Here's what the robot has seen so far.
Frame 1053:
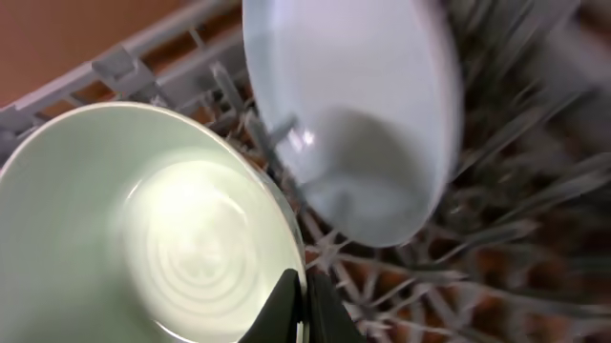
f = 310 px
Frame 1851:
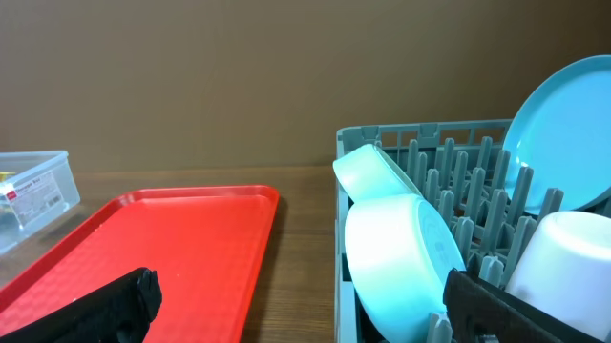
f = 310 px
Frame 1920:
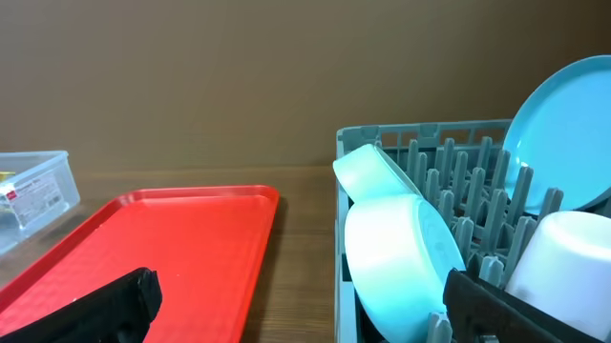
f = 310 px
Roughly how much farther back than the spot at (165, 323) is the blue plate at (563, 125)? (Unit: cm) 6.7
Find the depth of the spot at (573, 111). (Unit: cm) 37.3
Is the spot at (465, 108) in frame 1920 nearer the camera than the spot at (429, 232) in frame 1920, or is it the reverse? spot at (429, 232) in frame 1920
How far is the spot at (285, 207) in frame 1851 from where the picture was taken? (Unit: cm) 50.2
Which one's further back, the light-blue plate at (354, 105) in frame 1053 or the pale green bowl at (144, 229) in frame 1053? light-blue plate
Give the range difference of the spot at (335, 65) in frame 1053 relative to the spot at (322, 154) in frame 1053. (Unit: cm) -5.1
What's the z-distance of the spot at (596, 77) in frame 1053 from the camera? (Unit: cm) 24.7
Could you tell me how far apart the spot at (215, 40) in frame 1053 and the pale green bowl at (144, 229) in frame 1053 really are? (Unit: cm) 19.3
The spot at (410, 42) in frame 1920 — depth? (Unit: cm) 53.3
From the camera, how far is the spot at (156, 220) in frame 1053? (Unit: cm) 14.9
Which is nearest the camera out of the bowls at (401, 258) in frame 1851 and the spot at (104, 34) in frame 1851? bowls at (401, 258) in frame 1851
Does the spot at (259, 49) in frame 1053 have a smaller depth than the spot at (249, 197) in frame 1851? Yes
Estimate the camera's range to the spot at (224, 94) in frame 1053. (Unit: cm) 30.2
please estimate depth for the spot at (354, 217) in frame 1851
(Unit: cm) 23.6
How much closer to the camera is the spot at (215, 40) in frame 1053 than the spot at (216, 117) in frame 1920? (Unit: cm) 34.4
